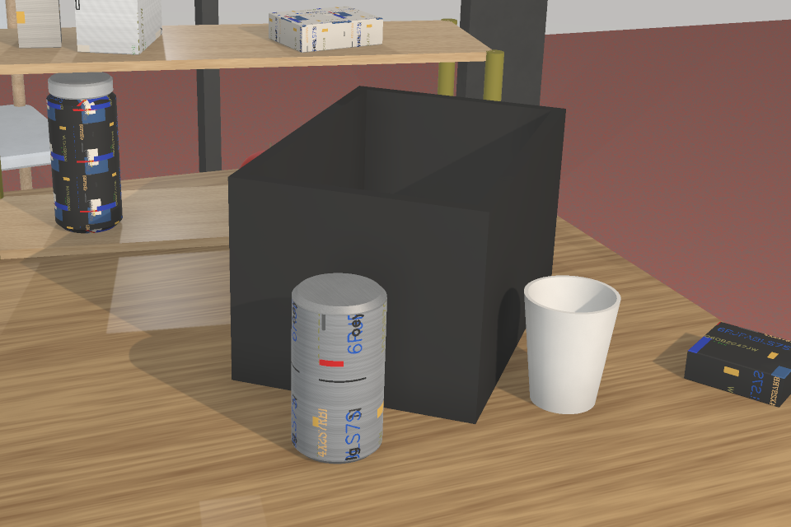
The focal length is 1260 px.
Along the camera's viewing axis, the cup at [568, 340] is 93.2 cm out.
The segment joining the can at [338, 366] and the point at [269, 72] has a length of 461.6 cm.
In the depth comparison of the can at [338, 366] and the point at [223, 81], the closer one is the can at [338, 366].
